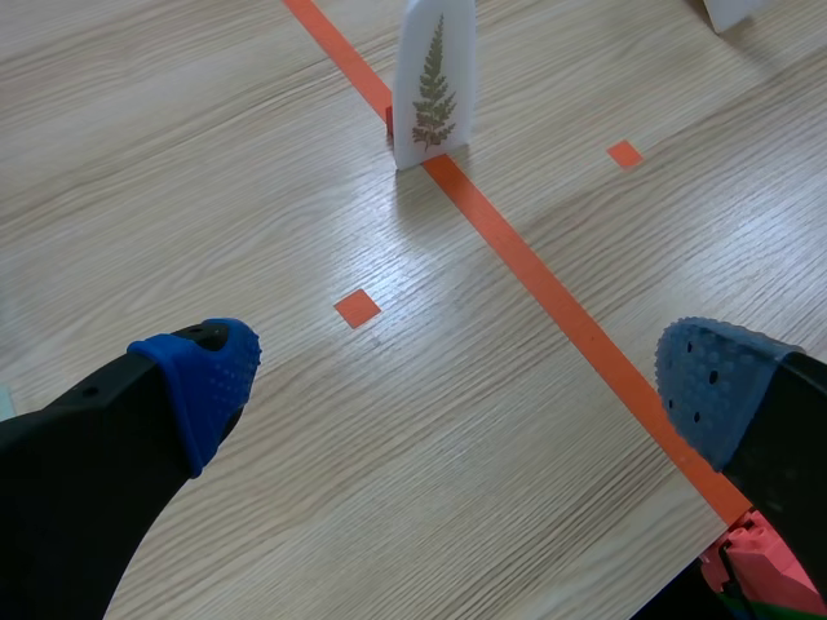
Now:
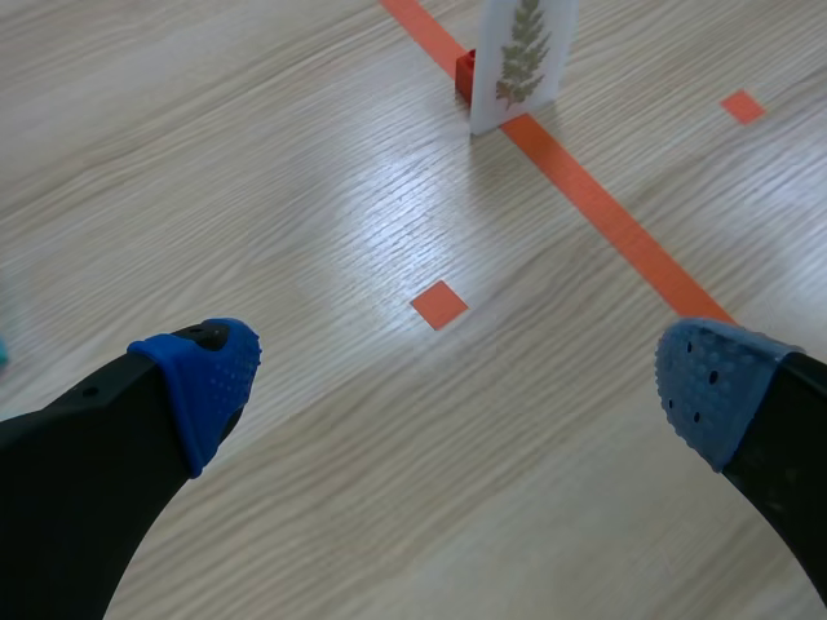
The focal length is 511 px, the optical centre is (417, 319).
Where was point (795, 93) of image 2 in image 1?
[668, 144]
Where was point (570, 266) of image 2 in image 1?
[469, 279]
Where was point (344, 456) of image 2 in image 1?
[269, 428]
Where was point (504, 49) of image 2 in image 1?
[416, 104]
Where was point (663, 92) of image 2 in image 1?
[560, 139]
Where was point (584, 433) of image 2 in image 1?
[469, 415]
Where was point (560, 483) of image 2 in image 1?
[445, 455]
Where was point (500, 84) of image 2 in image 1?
[416, 130]
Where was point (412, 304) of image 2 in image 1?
[335, 307]
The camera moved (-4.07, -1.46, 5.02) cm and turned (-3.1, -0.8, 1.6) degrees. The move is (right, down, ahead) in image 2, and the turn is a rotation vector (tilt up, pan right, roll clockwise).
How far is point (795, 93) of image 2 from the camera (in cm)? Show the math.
In image 1: (668, 144)
Lens distortion: small
Corrected for the turn = (668, 144) rotated by (3.1, 0.8, -1.6) degrees = (677, 104)
Shift in x = 677 - 795 = -118 px
Pixels from centre = 677 - 417 = 260 px
Depth = (focal length * move right - pixels from centre * move ahead) / shift = (511 * (-4.07) - 260 * 5.02) / (-118) = (-2079.77 - 1305.2) / (-118) = -3384.97 / (-118) = 28.7 cm
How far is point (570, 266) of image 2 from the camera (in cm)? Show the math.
In image 1: (469, 279)
Lens distortion: small
Corrected for the turn = (469, 279) rotated by (3.1, 0.8, -1.6) degrees = (475, 249)
Shift in x = 475 - 570 = -95 px
Pixels from centre = 475 - 417 = 58 px
Depth = (focal length * move right - pixels from centre * move ahead) / shift = (511 * (-4.07) - 58 * 5.02) / (-95) = (-2079.77 - 291.16) / (-95) = -2370.93 / (-95) = 25.0 cm
